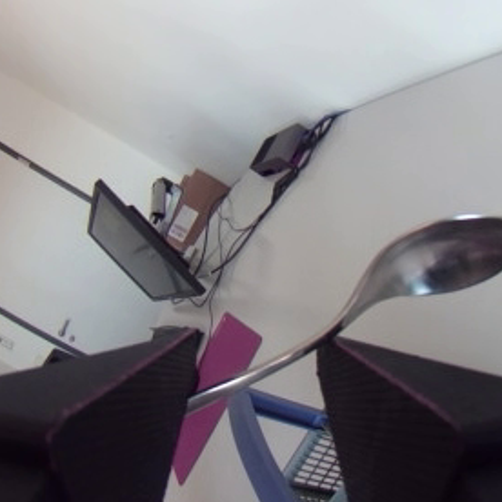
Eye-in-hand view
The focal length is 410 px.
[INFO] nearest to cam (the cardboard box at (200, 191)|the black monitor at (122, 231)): The black monitor.
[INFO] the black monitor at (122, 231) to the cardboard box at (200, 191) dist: 132.5 centimetres.
